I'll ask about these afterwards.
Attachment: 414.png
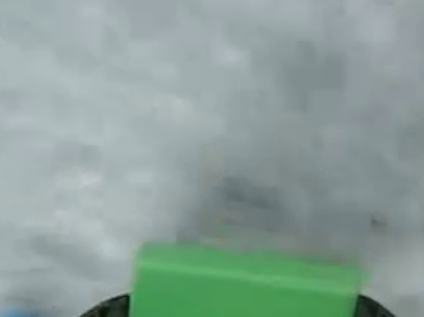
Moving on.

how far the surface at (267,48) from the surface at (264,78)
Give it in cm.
Around 0.5 centimeters.
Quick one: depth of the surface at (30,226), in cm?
Around 13.5 centimeters.
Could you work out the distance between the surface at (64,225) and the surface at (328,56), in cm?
Around 6.0 centimeters.
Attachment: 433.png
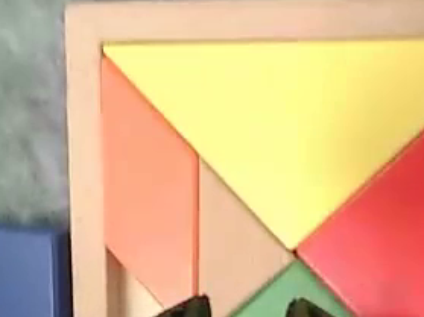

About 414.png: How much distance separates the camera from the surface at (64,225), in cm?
Around 13.5 centimeters.
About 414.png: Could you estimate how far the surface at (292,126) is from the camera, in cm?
Around 12.7 centimeters.
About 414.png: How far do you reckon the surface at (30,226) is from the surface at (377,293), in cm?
Around 7.0 centimeters.
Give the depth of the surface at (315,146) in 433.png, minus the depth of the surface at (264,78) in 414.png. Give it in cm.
4.5 centimeters.
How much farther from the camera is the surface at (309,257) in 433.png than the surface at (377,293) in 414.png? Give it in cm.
3.4 centimeters.
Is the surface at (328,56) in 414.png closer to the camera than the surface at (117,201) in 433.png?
Yes.
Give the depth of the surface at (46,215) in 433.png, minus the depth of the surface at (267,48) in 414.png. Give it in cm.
8.1 centimeters.
